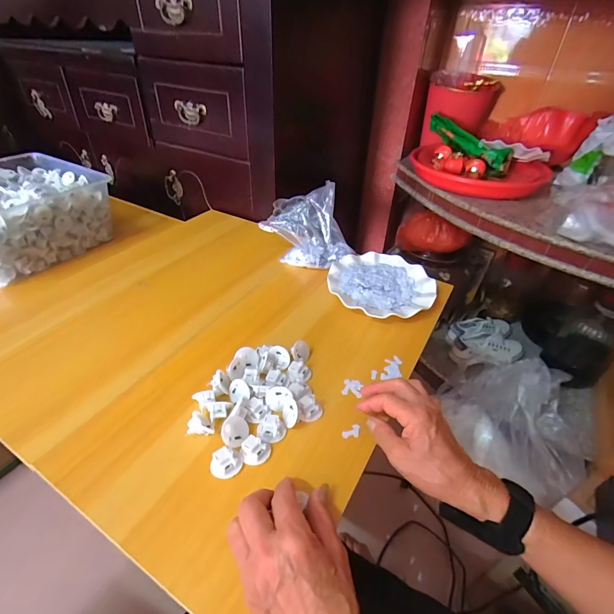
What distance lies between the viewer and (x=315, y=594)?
25.4cm

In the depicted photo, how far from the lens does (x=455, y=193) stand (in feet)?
2.934

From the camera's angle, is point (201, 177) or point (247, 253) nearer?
point (247, 253)

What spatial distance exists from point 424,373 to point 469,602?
568mm

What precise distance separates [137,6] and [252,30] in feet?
0.998

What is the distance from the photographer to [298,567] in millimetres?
261

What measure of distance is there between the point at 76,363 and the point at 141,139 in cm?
72.9

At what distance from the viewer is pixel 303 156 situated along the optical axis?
112.1 centimetres

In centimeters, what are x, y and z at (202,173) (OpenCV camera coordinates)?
(-25.7, -32.7, 87.5)

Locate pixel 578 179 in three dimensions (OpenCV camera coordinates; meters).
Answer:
(0.733, -0.345, 0.961)

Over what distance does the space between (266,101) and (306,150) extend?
1.348ft

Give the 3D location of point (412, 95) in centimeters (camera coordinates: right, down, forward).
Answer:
(30.2, -60.6, 102.2)

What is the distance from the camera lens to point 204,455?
38.4 centimetres

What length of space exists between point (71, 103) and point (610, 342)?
1.665 meters

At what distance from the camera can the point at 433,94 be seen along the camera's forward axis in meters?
1.040

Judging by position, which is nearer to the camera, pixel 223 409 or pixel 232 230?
pixel 223 409

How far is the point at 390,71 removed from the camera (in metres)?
0.969

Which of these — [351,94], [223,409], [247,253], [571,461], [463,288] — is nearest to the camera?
[223,409]

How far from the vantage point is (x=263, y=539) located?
27.8 cm

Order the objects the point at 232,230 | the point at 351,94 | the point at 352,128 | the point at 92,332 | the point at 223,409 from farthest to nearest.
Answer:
the point at 352,128, the point at 351,94, the point at 232,230, the point at 92,332, the point at 223,409

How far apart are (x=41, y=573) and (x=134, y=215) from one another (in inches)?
32.89

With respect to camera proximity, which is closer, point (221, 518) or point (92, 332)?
point (221, 518)

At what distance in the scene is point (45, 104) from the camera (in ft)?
3.638
